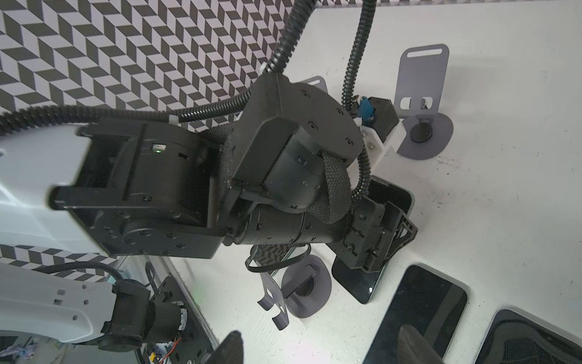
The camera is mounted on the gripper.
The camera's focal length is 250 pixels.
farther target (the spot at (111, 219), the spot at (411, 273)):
The spot at (411, 273).
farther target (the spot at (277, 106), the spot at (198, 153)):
The spot at (198, 153).
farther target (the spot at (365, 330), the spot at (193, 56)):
The spot at (193, 56).
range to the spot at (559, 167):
258 millimeters.
